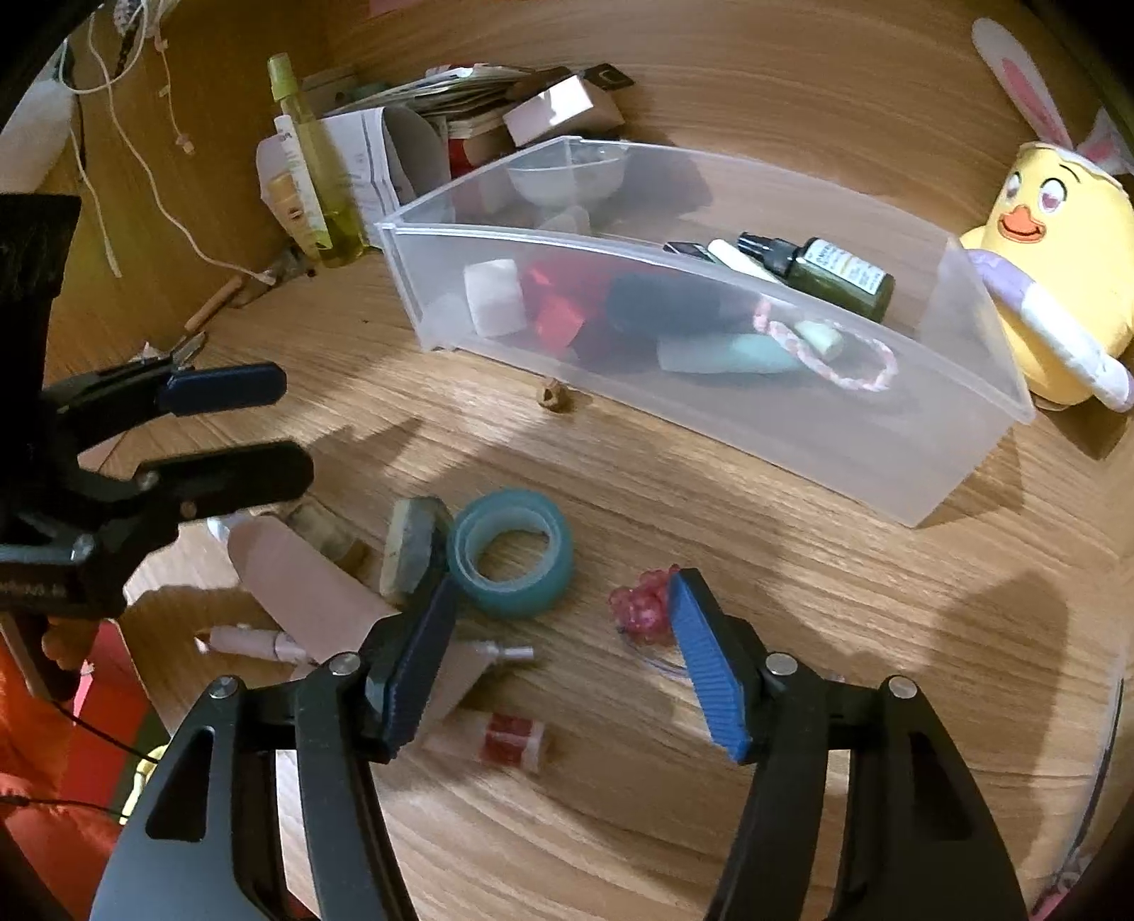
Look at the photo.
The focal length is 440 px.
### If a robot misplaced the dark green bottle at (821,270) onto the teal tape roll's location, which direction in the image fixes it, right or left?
right

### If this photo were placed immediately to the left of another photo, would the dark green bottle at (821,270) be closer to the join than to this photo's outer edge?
yes

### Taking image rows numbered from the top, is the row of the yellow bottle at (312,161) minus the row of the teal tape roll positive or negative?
negative

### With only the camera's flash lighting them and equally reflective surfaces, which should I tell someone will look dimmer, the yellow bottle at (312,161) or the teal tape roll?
the yellow bottle

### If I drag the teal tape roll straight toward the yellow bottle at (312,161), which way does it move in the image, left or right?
left

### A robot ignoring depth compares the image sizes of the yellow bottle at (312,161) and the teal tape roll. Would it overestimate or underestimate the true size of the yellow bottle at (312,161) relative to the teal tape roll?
underestimate

